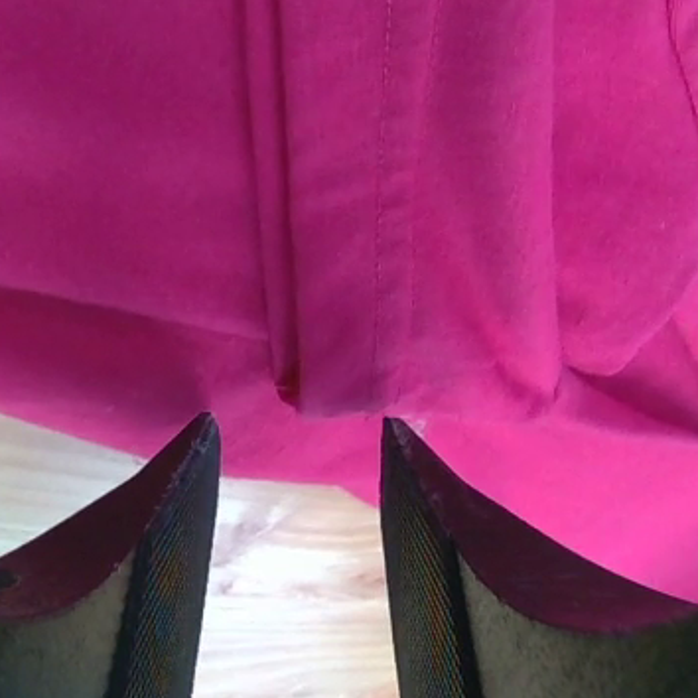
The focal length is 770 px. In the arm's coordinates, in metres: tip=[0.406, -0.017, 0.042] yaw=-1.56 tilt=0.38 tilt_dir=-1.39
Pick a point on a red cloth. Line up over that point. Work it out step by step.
Red cloth: pixel (515, 150)
Where the gripper would land: (270, 377)
Gap right in the picture ≈ 0.049 m
Gap up in the picture ≈ 0.042 m
Picture right, in the arm's axes = (cos(yaw), sin(yaw)) = (cos(-1.56), sin(-1.56)) = (0.011, -1.000)
Picture up, in the arm's axes = (-sin(yaw), cos(yaw)) = (1.000, 0.011)
Move = gap right × picture right + gap up × picture up = 0.049 × (0.011, -1.000) + 0.042 × (1.000, 0.011) = (0.043, -0.049) m
Goal = tip + move = (0.406, -0.017) + (0.043, -0.049) = (0.449, -0.066) m
Length of the move = √(0.043² + (-0.049)²) = 0.065 m
Lined up already (within 0.02 m)? 0.065 ≥ 0.02, so no
